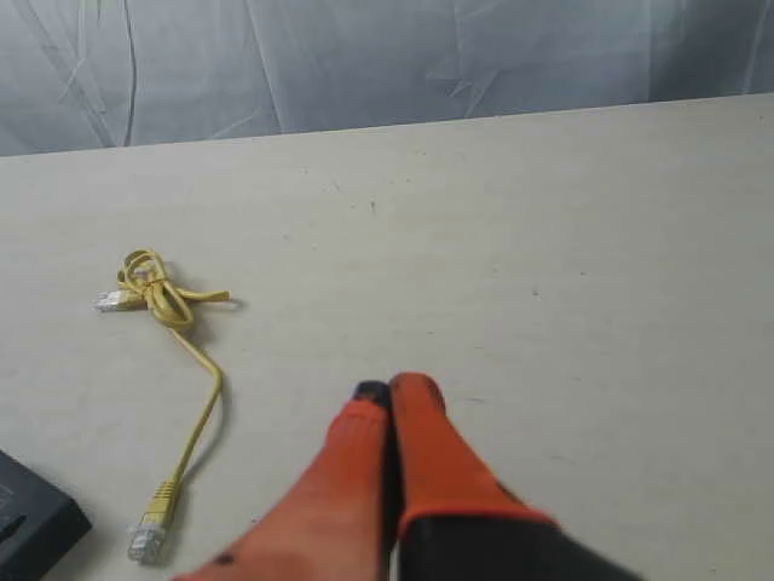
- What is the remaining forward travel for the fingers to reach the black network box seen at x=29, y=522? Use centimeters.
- 11.8cm
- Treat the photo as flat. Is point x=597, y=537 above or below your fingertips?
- below
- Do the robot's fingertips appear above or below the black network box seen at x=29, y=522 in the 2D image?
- above
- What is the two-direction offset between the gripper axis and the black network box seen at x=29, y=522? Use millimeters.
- 163mm left, 132mm down
